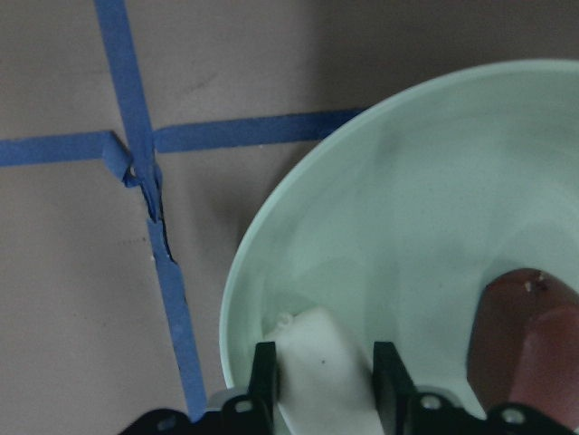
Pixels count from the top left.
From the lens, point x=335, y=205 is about 15 cm away.
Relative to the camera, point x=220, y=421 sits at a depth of 11 cm.
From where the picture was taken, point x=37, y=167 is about 16 cm away.
